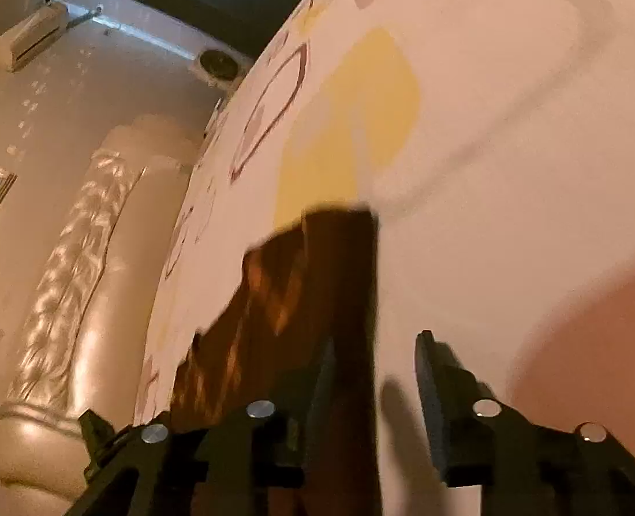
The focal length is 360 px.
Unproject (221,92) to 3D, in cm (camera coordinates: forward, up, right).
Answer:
(238.0, 121.1, -74.7)

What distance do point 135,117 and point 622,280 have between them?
2413 millimetres

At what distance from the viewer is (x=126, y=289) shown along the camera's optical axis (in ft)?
4.030

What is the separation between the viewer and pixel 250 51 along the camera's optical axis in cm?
256.0

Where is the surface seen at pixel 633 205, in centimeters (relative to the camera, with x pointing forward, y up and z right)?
(5.8, 1.3, 7.3)

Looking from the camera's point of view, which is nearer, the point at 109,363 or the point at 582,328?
the point at 582,328

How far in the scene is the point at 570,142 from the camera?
3.09 inches

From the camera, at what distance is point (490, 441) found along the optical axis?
61 mm

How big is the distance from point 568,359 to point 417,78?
15.7 centimetres

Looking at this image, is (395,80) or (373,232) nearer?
(373,232)

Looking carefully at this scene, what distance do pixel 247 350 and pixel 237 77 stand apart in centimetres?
264.8

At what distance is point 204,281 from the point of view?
18.75 inches

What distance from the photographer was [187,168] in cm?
163.1

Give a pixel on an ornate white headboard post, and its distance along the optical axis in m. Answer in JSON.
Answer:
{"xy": [69, 284], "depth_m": 1.162}

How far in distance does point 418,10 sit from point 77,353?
1.339 meters

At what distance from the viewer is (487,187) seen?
0.341ft

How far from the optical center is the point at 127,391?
3.341 ft

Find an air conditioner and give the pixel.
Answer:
[29,36]

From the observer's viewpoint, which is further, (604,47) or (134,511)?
(604,47)

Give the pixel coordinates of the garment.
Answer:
(312, 284)
